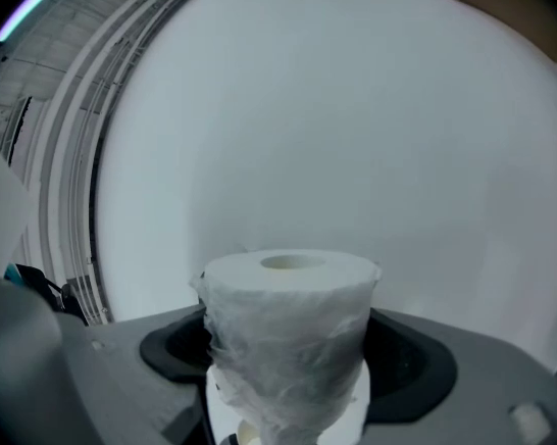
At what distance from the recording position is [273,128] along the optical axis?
20.8 cm

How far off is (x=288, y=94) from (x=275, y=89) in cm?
2.7

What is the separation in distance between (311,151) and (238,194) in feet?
0.393

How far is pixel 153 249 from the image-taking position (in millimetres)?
287

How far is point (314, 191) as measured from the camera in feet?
0.618

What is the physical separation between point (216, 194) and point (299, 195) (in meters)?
0.130

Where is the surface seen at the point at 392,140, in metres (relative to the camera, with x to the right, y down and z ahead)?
(0.141, -0.106, 0.154)

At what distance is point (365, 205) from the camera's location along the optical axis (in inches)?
6.55

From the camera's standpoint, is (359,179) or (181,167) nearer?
(359,179)

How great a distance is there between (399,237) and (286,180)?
16.1 cm

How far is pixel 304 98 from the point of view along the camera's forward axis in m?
0.191

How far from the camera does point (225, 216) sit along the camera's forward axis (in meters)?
0.230

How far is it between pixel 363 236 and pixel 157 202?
377 mm

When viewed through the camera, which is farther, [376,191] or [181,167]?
[181,167]

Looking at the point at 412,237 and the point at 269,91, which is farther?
the point at 269,91

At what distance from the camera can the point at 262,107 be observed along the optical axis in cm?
21.6

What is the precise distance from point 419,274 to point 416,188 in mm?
109

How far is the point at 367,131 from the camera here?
163mm

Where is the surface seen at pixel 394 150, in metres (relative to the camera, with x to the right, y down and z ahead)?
(0.141, -0.092, 0.153)

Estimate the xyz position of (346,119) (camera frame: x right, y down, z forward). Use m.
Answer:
(0.086, -0.136, 0.172)

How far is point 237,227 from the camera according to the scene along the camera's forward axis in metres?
0.225
